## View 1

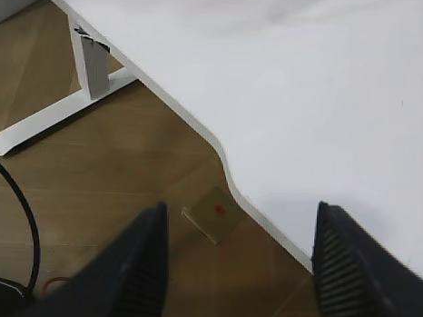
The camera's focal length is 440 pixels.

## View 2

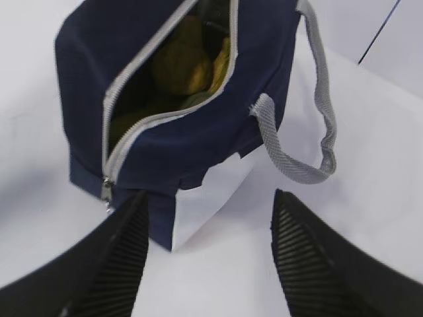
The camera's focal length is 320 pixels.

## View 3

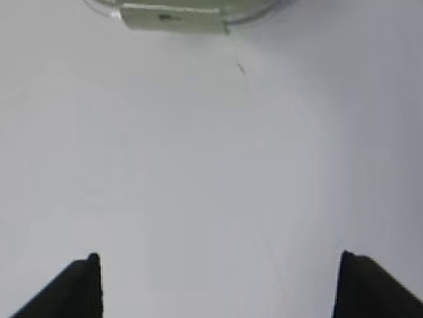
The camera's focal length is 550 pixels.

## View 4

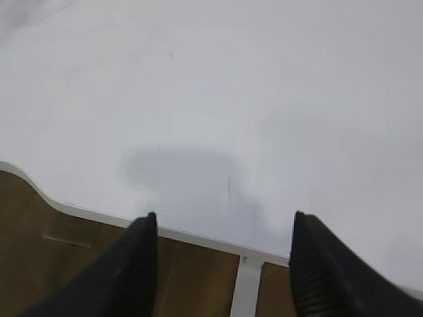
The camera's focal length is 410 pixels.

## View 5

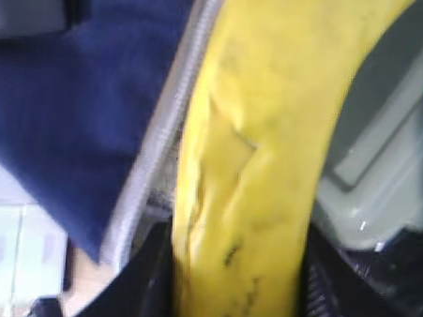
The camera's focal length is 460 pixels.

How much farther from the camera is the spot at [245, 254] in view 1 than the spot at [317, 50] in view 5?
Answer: 111.3 centimeters
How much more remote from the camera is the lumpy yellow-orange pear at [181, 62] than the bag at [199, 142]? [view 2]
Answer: about 18.0 centimeters
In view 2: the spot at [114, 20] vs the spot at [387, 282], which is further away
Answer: the spot at [114, 20]
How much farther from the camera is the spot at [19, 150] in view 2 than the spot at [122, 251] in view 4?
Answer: 29.4 centimeters
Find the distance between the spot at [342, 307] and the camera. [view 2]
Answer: about 6.3 centimeters
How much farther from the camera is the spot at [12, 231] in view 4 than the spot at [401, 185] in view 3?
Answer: 90.3 centimeters
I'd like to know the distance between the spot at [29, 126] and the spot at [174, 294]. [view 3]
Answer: about 12.2 centimeters
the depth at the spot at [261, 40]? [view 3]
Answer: about 27.8 centimeters
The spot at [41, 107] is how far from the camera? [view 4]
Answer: about 38.1 centimeters
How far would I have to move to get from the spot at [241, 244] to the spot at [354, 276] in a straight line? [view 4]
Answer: about 25.3 centimeters
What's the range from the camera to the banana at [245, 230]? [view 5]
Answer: about 8.7 centimeters
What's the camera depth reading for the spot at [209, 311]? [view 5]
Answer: about 8.8 centimeters
